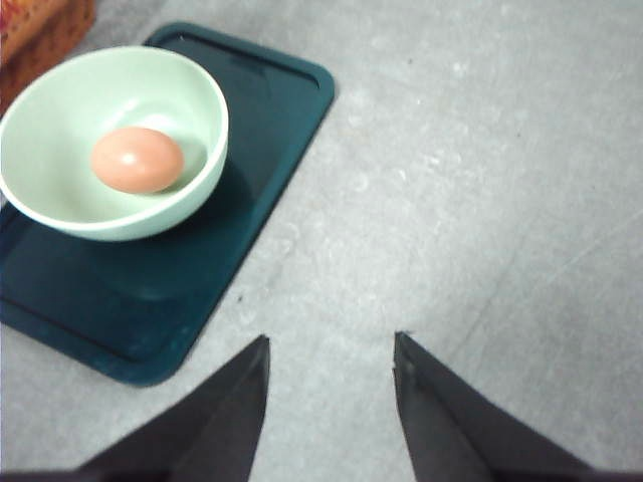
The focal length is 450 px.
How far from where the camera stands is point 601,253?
304 millimetres

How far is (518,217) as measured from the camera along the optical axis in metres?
0.32

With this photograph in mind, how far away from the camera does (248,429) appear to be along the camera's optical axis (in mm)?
100

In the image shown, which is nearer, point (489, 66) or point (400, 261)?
point (400, 261)

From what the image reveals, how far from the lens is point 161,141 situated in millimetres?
291

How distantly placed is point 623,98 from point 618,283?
16.2cm

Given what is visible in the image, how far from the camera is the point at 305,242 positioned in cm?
30.6

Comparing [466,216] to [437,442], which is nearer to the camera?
[437,442]

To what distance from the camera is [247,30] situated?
15.40 inches

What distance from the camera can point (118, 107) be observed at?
31.7 cm

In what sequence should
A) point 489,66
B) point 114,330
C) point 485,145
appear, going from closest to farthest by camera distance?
point 114,330
point 485,145
point 489,66

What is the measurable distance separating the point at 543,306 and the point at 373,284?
107 millimetres

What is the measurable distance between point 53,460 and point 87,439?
20mm

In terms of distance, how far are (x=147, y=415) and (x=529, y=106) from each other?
0.34 m

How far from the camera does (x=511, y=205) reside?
1.047 feet

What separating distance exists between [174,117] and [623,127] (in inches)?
13.20

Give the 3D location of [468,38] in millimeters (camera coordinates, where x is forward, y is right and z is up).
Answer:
(389, 118, 171)

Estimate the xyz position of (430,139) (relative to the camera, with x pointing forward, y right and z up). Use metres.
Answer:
(0.343, 0.076, 0.076)

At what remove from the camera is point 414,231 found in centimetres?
31.0

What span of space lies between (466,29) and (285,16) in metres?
0.16

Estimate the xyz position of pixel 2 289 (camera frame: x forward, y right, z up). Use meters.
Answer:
(0.287, -0.206, -0.032)

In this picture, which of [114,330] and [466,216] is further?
[466,216]

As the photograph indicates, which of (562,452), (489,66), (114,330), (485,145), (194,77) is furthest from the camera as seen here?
(489,66)
